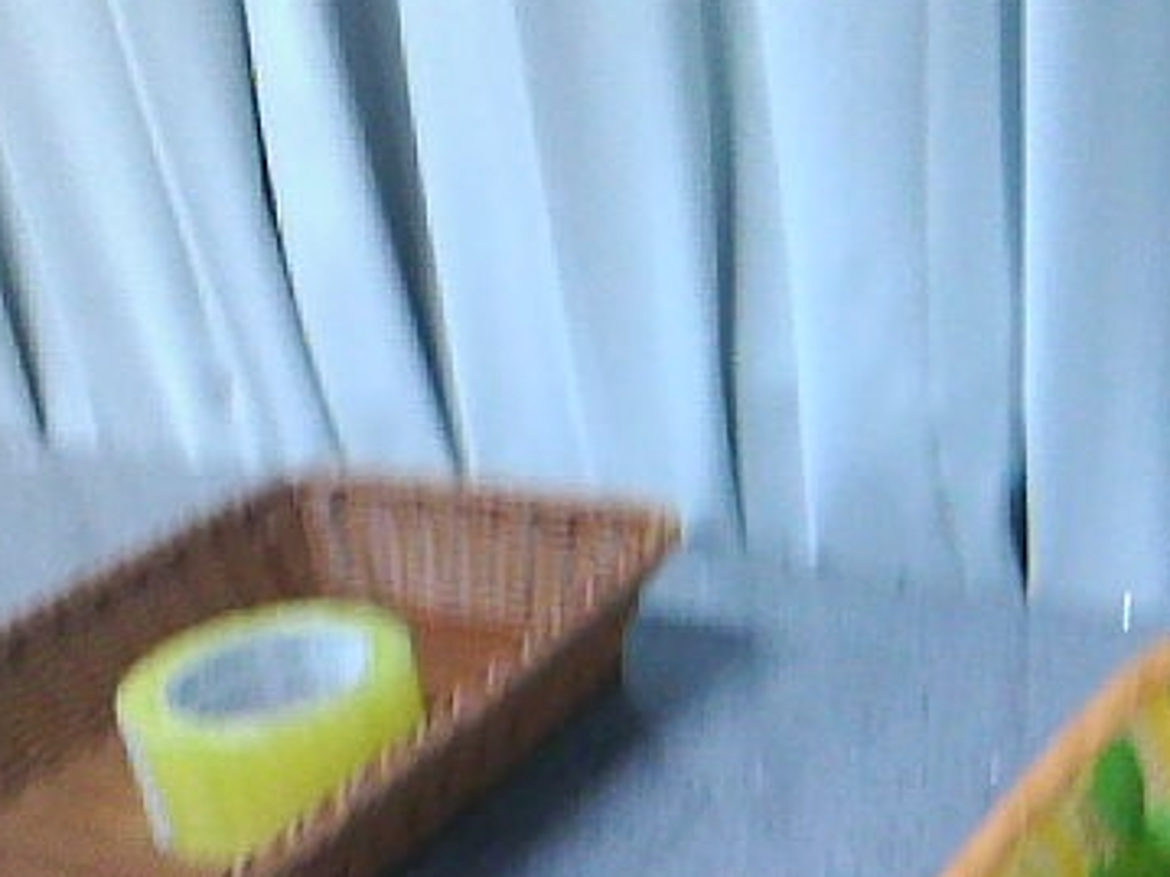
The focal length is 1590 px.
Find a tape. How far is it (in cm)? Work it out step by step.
Position in the image: (246, 718)
Edges: (131, 765), (418, 679)
Apparent size = sqrt((418 - 131)**2 + (765 - 679)**2) = 300 px
Physical size ~ 10.7 cm
Depth = focal length * physical size / apparent size = 1590 * 10.7 / 300 = 56.7 cm
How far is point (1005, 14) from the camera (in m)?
0.65
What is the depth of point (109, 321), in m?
1.00
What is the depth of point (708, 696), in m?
0.70
